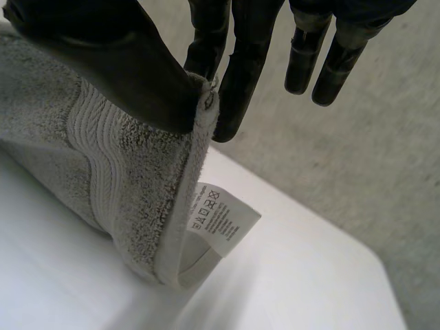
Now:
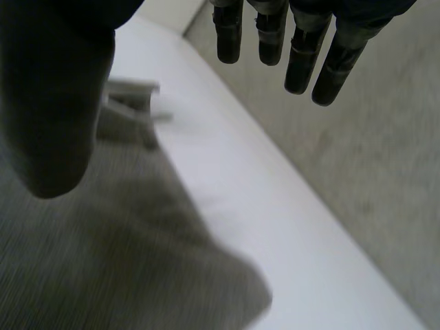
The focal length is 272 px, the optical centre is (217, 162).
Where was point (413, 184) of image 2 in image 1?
[265, 101]
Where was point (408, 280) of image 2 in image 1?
[288, 179]
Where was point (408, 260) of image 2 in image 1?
[282, 163]
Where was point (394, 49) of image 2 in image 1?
out of view
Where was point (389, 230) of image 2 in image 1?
[262, 146]
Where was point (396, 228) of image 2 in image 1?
[266, 142]
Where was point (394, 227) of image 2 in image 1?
[265, 141]
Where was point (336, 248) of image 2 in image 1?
[222, 174]
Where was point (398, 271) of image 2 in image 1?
[280, 176]
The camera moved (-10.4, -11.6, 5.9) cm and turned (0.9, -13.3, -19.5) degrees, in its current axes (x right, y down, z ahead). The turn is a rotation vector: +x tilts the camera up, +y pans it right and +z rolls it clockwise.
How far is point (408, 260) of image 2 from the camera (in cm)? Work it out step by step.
Same point in image 1: (282, 163)
Lens distortion: small
Without the rotation = (282, 163) rotated by (-0.9, 13.3, 19.5) degrees = (347, 202)
Parallax in x = 347 - 408 = -61 px
Pixels from centre = 347 - 217 = 130 px
Depth = (focal length · move right - pixels from centre · move ahead) / parallax = (272 · (-10.4) - 130 · 5.9) / (-61) = (-2828.8 - 767) / (-61) = -3595.8 / (-61) = 58.9 cm
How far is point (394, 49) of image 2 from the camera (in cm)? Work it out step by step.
Same point in image 1: out of view, so can't triangulate
Depth ≈ 58.3 cm
